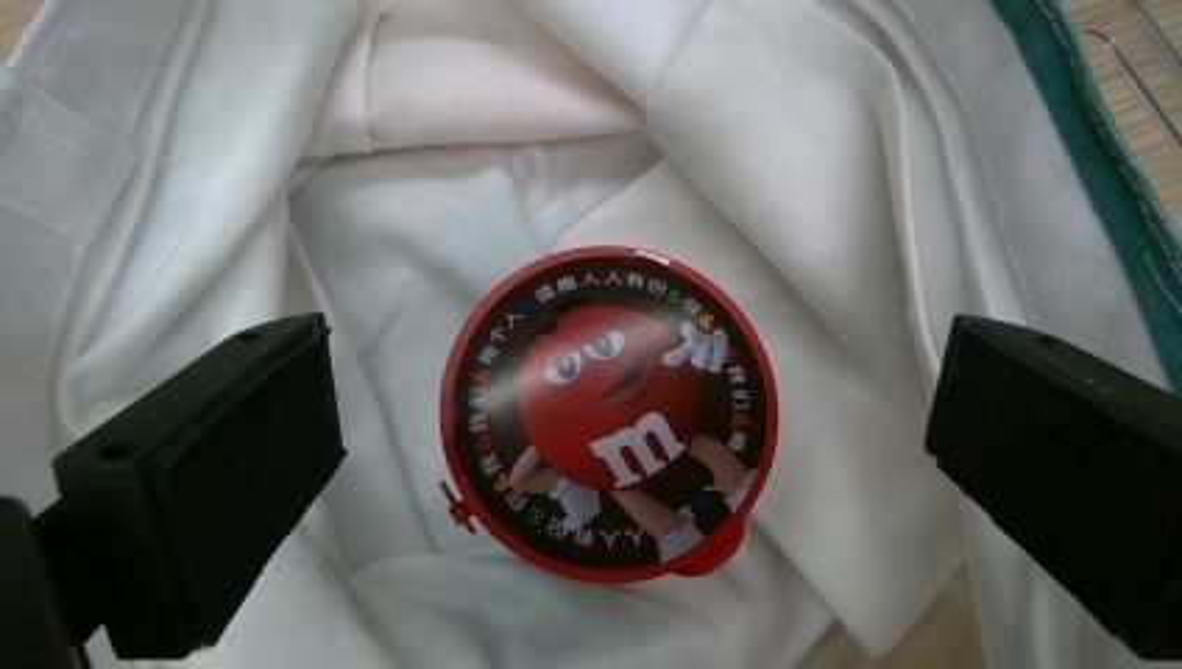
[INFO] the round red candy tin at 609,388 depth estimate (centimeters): 11.3
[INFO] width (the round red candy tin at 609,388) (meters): 0.063
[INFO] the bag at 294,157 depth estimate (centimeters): 16.5
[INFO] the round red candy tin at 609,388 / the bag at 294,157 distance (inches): 4.5
